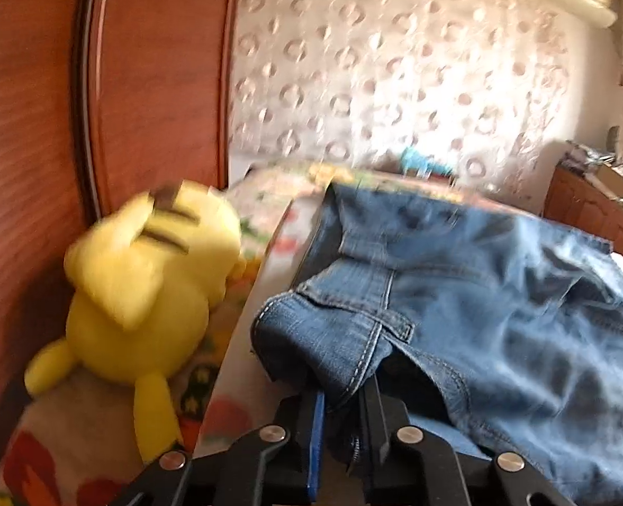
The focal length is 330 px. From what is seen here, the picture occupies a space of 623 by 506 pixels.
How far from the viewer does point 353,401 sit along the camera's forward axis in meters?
0.09

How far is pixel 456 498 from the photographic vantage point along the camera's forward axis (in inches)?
1.78

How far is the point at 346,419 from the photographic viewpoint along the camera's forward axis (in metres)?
0.09

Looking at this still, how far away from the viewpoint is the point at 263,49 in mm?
1757

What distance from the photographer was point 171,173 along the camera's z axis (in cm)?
85.8

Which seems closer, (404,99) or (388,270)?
(388,270)

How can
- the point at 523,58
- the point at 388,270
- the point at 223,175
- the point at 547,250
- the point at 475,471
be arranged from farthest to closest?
the point at 523,58
the point at 223,175
the point at 547,250
the point at 388,270
the point at 475,471

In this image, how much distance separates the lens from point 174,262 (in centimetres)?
46.2

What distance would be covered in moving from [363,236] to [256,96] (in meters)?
1.92

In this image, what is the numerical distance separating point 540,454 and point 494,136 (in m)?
2.17

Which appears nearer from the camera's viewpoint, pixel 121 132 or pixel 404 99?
pixel 121 132

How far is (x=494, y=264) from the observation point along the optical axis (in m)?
0.27

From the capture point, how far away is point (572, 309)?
0.792 ft

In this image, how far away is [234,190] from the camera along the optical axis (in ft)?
3.51

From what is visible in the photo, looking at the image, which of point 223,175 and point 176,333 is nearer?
point 176,333

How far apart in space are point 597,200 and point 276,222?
6.039 ft

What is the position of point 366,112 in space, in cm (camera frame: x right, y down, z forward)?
(32.3, -88.6, 189.5)

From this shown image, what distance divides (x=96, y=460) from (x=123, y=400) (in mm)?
100

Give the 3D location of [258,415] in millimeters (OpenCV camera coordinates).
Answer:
(-31, 90, 166)

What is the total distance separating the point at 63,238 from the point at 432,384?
667 millimetres

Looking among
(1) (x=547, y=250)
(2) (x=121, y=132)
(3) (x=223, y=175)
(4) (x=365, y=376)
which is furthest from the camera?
(3) (x=223, y=175)

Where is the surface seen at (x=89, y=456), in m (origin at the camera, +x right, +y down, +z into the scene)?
(-0.305, 0.250, 0.293)

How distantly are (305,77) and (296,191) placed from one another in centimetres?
115.4
